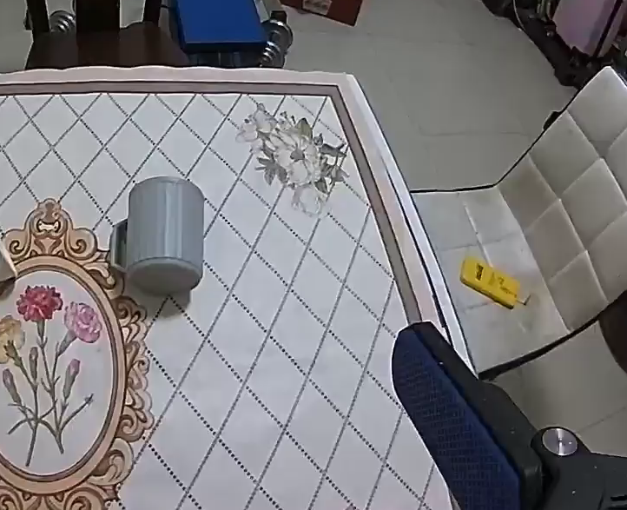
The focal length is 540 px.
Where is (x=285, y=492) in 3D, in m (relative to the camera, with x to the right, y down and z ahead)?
(-0.015, 0.225, 0.477)

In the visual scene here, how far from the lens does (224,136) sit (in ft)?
2.225

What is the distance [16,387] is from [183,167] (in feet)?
1.079

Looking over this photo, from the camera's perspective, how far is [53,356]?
1.549ft

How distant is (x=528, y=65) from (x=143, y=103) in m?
2.337

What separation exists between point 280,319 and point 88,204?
0.253 m

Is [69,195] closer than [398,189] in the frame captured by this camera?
Yes

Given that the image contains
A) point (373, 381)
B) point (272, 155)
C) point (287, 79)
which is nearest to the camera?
point (373, 381)

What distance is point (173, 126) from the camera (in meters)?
0.665

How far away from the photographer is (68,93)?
2.111 ft

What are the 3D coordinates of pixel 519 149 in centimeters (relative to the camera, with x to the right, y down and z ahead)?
(85.4, -38.6, 203.6)

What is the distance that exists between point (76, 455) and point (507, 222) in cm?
99.8

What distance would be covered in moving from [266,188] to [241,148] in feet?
0.226

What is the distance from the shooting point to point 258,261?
0.598 metres

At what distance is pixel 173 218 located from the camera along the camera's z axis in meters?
0.509

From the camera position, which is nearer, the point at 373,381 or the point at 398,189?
the point at 373,381

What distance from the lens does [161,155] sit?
0.634 m

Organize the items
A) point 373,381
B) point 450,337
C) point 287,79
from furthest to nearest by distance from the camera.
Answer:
point 287,79 > point 450,337 > point 373,381

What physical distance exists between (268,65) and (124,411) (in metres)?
1.522

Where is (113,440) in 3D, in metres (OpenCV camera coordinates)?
(-0.174, 0.177, 0.452)

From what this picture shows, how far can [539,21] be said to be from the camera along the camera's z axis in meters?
2.566

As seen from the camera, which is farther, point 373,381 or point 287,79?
point 287,79

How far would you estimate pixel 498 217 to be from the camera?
1.159 m
